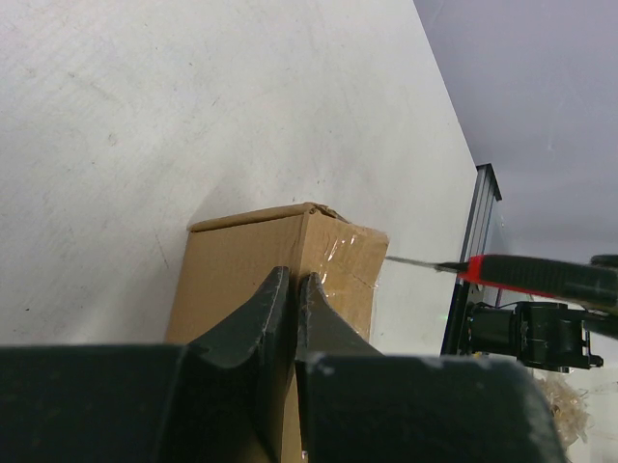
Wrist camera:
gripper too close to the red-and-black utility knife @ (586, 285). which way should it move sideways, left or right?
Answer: left
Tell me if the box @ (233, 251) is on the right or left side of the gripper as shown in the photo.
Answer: left
